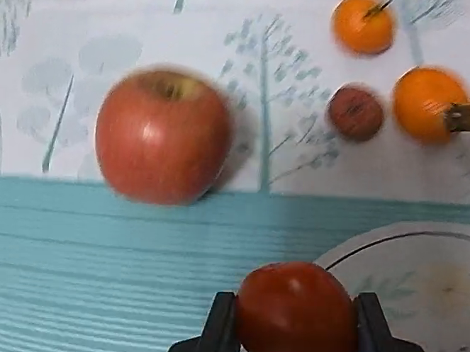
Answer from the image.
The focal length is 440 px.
Suppose a straight sweep across the picture passes the small dark red fruit at (356, 112) and then the red apple. Does it end on the right or left side?
Answer:
left
Which way would you flick the red apple, right or left from the camera's view, to shrink its gap to the small red tomato at (295, 324)?
Answer:
right
Could the robot's hand more easily wrap fully around the small dark red fruit at (356, 112) than around the red apple?
Answer:
yes
If x were measured leftward from the right edge, which of the small dark red fruit at (356, 112) and the image centre would have the higher x, the centre or the object?
Answer:
the centre
Would a photo of the red apple taken from the same distance as one of the small dark red fruit at (356, 112) show it larger?
Answer:
yes
If the two were slid sideways, each keeping its distance from the camera, until they overlapped in the picture, which of the small red tomato at (295, 324) or the red apple would be partly hidden?
Answer:
the red apple
